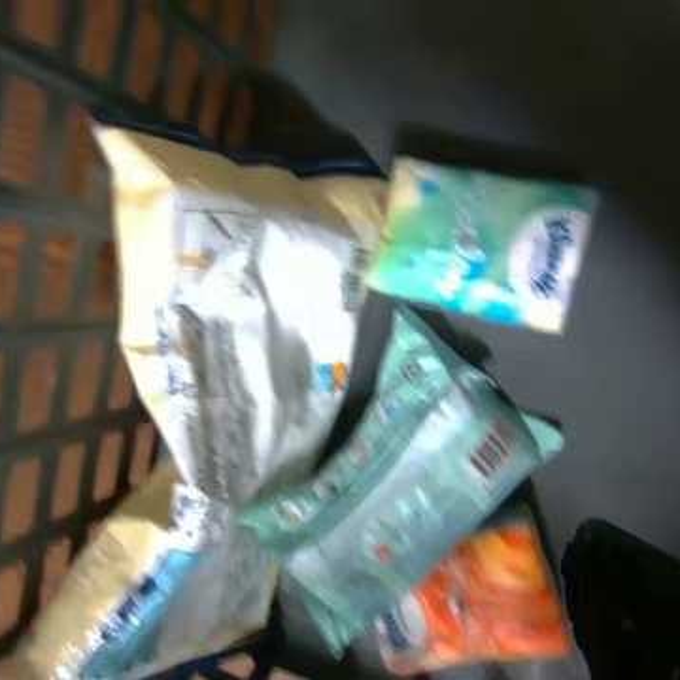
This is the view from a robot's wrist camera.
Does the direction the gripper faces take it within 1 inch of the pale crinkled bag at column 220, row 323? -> Yes.
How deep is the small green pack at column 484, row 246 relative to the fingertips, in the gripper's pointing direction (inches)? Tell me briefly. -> 6 inches in the pointing direction.
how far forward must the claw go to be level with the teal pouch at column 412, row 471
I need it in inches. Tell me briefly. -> 5 inches from the fingertips.
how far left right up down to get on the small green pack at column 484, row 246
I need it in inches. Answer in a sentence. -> 3 inches to the right and 0 inches up should do it.
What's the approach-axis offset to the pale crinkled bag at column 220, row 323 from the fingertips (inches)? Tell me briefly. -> 4 inches from the fingertips.
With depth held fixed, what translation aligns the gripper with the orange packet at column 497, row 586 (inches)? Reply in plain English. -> 4 inches to the right and 4 inches down in the end effector's frame.
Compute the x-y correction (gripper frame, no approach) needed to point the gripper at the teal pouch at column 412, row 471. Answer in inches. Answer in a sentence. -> The in-plane displacement from the gripper axis to the teal pouch at column 412, row 471 amounts to 2 inches to the right and 3 inches down.
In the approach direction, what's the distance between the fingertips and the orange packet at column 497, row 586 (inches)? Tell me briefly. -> About 4 inches, forward only.
